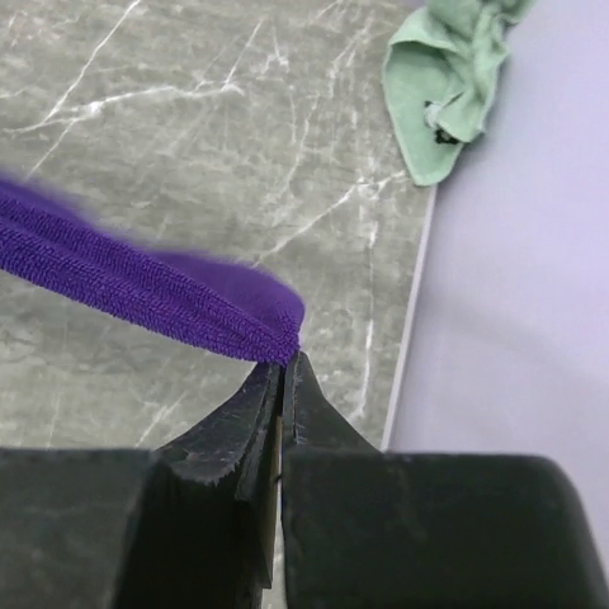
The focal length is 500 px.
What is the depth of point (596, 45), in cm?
42.2
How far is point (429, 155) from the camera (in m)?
0.583
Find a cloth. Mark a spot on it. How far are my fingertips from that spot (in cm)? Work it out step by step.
Where the fingertips would meet: pixel (285, 363), depth ≈ 14.9 cm
Cloth: pixel (447, 53), depth ≈ 58.2 cm
Ahead = object depth - fingertip depth = 58.2 - 14.9 = 43.3 cm
Right of the fingertips ≈ 17.5 cm
Down from the fingertips ≈ -31.0 cm
Total distance = √(ahead² + right² + down²) = √(43.3² + 17.5² + (-31.0)²) = 56.1 cm
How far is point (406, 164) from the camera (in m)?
0.576
